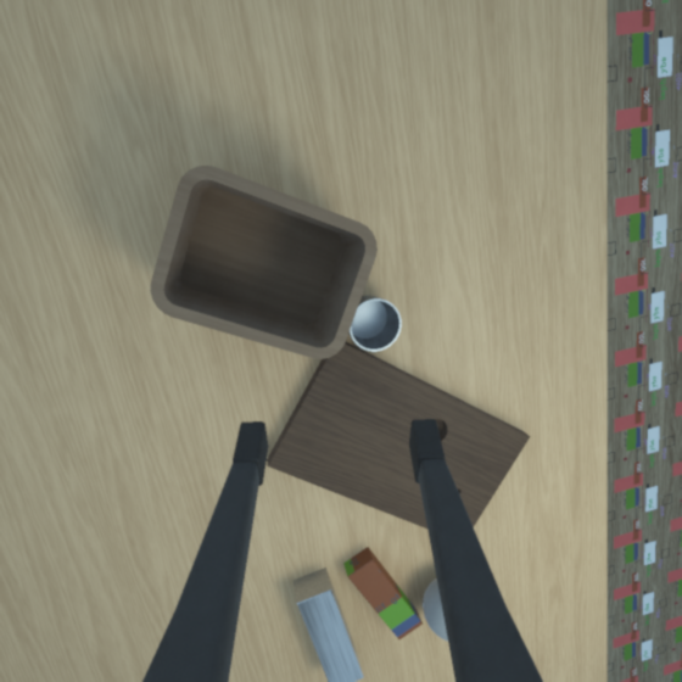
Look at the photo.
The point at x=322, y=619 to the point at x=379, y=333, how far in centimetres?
about 26.3 cm
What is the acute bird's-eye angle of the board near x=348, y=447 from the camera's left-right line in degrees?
about 29 degrees
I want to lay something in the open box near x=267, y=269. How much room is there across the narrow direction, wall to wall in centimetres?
about 7.6 cm
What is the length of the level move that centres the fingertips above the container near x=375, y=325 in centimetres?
about 6.8 cm
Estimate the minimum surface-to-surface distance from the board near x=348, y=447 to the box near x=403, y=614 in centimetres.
about 4.3 cm
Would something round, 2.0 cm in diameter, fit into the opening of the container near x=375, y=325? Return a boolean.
true
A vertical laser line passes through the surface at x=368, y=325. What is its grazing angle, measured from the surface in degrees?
about 90 degrees
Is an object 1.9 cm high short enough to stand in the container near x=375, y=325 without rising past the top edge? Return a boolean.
true
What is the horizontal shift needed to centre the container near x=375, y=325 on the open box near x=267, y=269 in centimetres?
about 9.6 cm
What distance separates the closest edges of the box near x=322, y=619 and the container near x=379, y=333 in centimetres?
about 22.2 cm
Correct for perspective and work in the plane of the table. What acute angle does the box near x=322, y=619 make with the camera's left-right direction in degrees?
about 74 degrees
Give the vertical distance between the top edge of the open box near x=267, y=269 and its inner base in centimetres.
about 7.5 cm
